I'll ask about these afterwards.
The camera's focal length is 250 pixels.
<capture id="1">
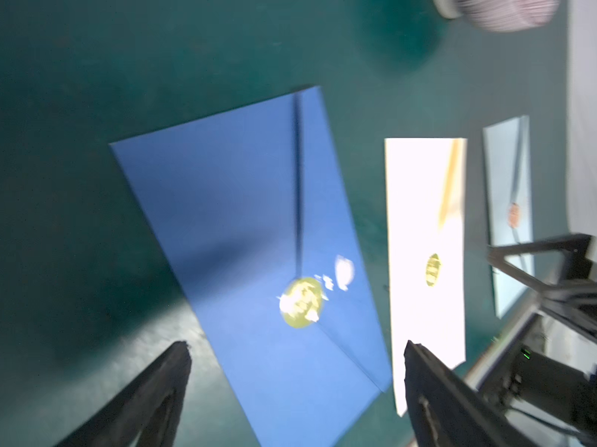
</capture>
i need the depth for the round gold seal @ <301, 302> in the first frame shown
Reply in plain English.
The estimated depth of the round gold seal @ <301, 302> in the first frame shown from the camera is 15.9 centimetres.
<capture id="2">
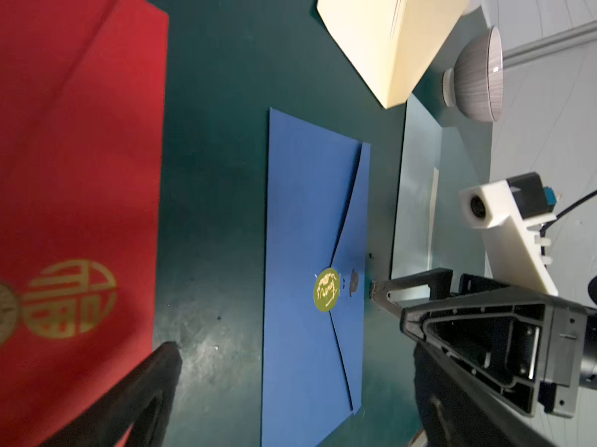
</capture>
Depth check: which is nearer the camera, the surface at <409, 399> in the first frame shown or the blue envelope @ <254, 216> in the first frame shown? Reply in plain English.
Comparing how far the surface at <409, 399> in the first frame shown and the blue envelope @ <254, 216> in the first frame shown are from the camera, the nearer is the surface at <409, 399> in the first frame shown.
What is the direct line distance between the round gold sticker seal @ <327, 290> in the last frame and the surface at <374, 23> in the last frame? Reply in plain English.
The straight-line distance between the round gold sticker seal @ <327, 290> in the last frame and the surface at <374, 23> in the last frame is 22.2 centimetres.
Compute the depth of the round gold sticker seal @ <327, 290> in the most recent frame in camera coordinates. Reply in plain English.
From where the picture was taken, the round gold sticker seal @ <327, 290> in the most recent frame is about 18.9 centimetres away.
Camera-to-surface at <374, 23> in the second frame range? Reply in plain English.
The photo places the surface at <374, 23> in the second frame at a depth of 22.0 centimetres.
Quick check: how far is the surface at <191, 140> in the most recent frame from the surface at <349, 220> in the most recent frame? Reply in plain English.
The actual distance between the surface at <191, 140> in the most recent frame and the surface at <349, 220> in the most recent frame is close to 13.2 centimetres.
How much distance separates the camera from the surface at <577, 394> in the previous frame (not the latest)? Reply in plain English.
The camera is separated from the surface at <577, 394> in the previous frame (not the latest) by 30.2 centimetres.
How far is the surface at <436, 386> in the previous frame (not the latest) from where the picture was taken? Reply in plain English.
The camera's distance to the surface at <436, 386> in the previous frame (not the latest) comes out to 7.8 centimetres.
